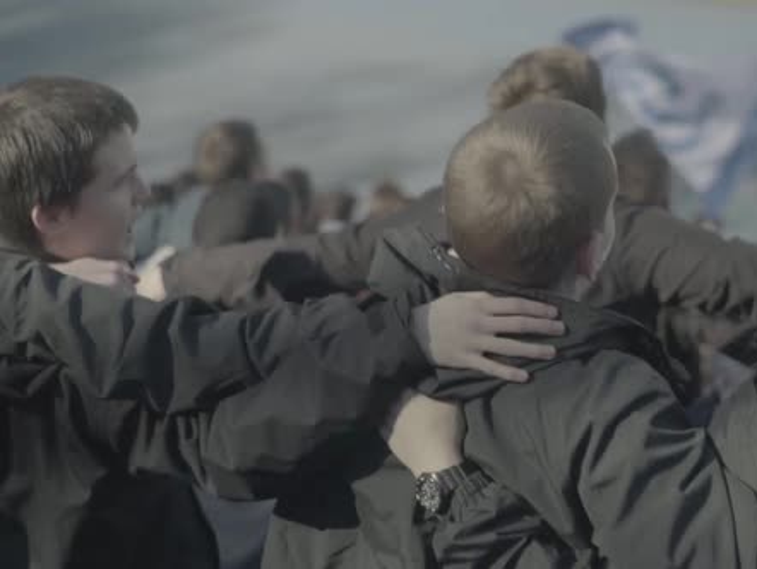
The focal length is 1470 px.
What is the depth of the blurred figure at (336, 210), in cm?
663.7
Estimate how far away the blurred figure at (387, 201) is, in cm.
590.6
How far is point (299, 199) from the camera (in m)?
6.30
